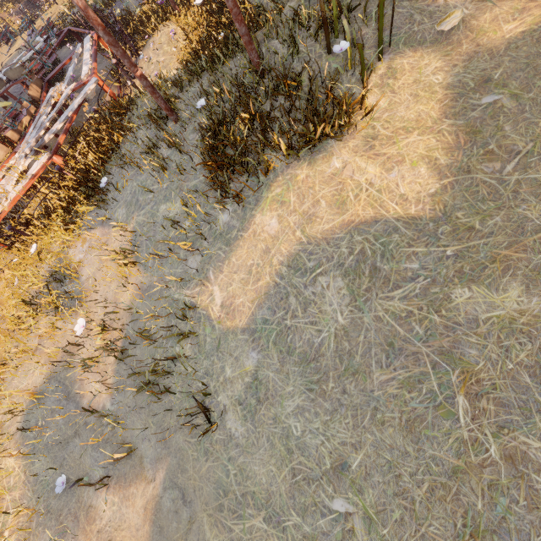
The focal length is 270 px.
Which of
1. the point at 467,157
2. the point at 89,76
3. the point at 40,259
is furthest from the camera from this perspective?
the point at 89,76

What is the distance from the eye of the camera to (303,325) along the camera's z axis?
135 inches

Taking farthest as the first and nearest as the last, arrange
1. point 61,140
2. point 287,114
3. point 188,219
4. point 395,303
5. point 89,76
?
point 89,76 > point 61,140 > point 188,219 > point 287,114 > point 395,303

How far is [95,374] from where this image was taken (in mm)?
5082

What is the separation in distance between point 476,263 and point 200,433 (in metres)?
3.94

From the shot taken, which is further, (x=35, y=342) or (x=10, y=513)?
(x=35, y=342)

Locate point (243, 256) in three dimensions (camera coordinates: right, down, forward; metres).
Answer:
(-0.41, -0.21, 4.14)

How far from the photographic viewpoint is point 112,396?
15.5 ft

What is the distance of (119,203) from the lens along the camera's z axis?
608 cm

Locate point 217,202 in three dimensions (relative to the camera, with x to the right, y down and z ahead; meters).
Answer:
(-0.87, -1.12, 4.46)

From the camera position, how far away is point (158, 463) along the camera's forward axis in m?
3.85

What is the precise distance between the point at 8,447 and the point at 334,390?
627 centimetres

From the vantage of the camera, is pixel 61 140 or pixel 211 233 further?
pixel 61 140

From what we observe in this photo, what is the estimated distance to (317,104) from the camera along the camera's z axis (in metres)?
4.44

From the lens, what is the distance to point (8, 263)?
762 cm

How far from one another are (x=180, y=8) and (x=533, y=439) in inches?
574

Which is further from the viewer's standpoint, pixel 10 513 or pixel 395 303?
pixel 10 513

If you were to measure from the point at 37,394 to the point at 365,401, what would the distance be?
6222mm

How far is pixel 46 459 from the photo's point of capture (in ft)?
15.6

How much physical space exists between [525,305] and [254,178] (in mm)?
3770

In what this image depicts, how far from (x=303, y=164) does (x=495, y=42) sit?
9.83 feet

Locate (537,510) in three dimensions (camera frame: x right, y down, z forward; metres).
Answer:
(2.07, 1.87, 2.10)

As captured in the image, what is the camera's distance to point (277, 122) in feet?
13.7
